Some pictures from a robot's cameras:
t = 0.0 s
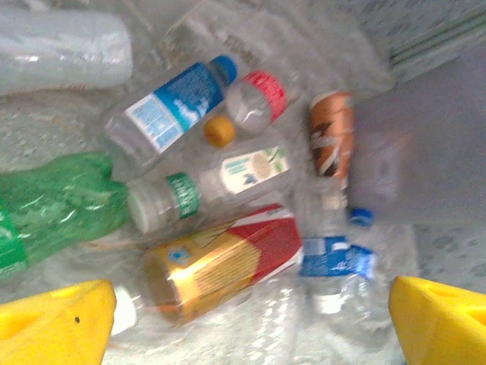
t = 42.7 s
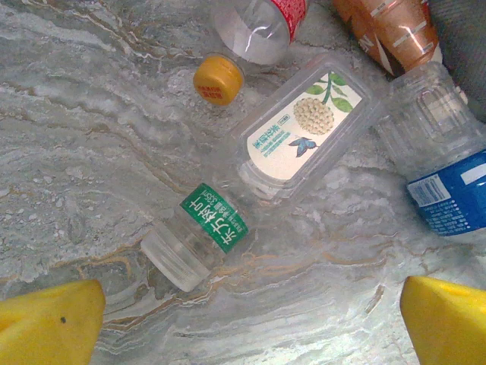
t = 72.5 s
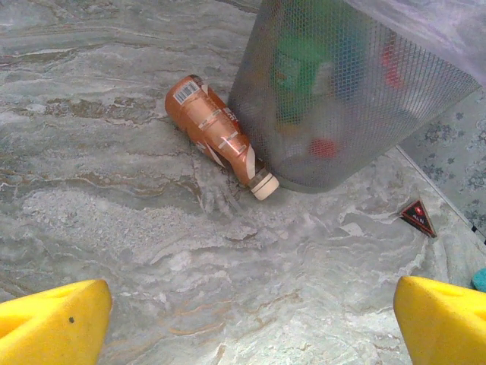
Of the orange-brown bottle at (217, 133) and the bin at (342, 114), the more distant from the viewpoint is the orange-brown bottle.
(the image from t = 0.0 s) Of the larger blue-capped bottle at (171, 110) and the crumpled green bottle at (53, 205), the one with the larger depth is the larger blue-capped bottle.
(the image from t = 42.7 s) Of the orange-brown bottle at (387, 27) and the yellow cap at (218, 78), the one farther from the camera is the orange-brown bottle.
